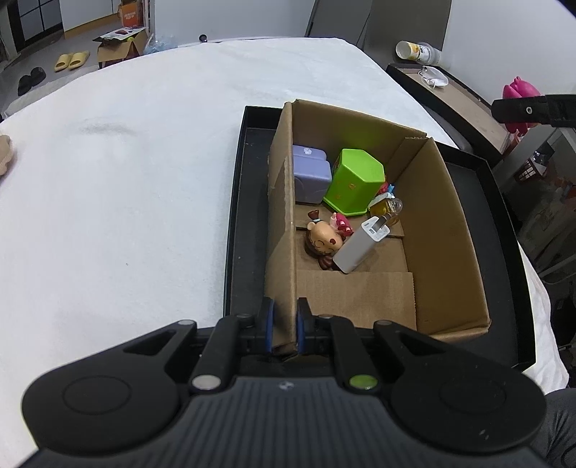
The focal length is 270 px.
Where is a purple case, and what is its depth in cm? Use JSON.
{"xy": [310, 173], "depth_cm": 23.5}
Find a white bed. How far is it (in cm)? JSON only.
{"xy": [126, 180], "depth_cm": 26.0}
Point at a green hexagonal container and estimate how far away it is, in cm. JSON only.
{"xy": [355, 182], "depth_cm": 23.5}
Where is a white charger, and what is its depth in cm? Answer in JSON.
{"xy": [360, 248], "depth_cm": 21.8}
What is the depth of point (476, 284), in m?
0.17
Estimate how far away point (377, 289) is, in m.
0.24
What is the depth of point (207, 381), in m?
0.06
